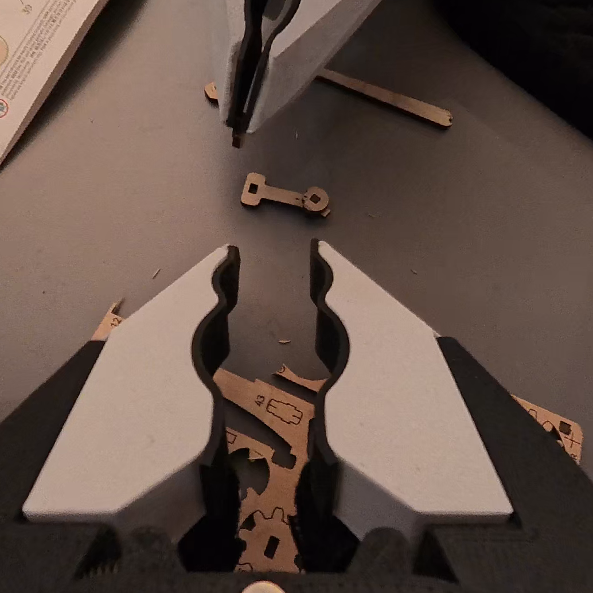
The distance between the camera and the grey table near (501, 307) comes out to 199 millimetres.
The z-distance from the camera to point (384, 408) is 80 millimetres.
Point (220, 73) sits 146 millimetres from the camera.
In terms of distance to the camera, between point (30, 300) and point (387, 404) the larger belongs to point (30, 300).
